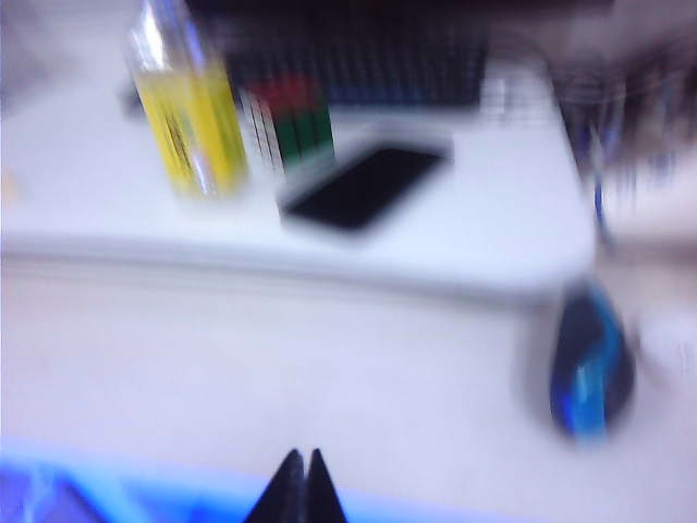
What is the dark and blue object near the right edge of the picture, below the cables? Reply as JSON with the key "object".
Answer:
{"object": "computer mouse"}
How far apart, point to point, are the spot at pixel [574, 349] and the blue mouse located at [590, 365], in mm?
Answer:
About 14 mm
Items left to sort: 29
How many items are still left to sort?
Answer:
29 items
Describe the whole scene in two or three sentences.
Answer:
This is a blurry view of a white work surface with several everyday items on it, including a bottle, a puzzle cube, a flat black device and a computer mouse. A dark keyboard sits at the back, and cables are bunched up on the right. The dark tips of a gripper and a bright blue area show along the bottom edge.
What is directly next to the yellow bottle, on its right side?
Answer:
A colourful puzzle cube
